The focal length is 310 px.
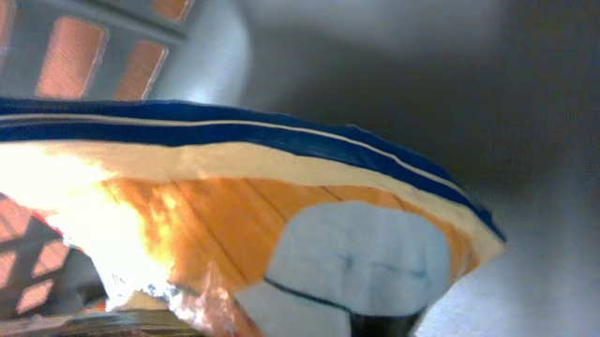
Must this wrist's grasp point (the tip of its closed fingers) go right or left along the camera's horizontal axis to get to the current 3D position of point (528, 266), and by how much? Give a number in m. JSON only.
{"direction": "right", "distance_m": 0.078}

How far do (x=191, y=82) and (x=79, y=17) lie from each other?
45 mm

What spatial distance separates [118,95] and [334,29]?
0.08m

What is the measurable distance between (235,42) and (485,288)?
5.12 inches

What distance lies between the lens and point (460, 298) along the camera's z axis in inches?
4.39

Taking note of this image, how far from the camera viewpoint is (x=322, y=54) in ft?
0.36

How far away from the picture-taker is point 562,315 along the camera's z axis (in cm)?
10.1

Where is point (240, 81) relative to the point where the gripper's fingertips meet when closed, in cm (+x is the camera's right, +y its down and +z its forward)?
(-2.4, -6.9, 2.6)

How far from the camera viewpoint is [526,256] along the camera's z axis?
4.01 inches

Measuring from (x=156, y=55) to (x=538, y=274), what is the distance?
0.16 metres

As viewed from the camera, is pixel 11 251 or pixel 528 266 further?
pixel 11 251

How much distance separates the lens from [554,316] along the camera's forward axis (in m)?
0.10

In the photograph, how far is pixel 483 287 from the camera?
0.355 feet

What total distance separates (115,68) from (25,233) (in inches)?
3.33

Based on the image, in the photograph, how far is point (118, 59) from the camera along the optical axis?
0.10 meters

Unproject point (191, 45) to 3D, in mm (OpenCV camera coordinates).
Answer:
(-43, -49, 119)

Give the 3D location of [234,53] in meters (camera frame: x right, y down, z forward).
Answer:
(-0.026, -0.045, 0.119)

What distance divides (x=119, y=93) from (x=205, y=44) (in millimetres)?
38

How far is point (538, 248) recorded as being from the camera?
100 millimetres

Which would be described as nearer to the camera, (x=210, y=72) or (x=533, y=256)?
(x=533, y=256)

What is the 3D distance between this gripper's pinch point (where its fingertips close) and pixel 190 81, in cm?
8.9

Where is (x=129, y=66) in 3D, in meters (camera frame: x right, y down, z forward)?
(-0.063, -0.037, 0.109)

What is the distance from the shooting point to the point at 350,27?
0.11m
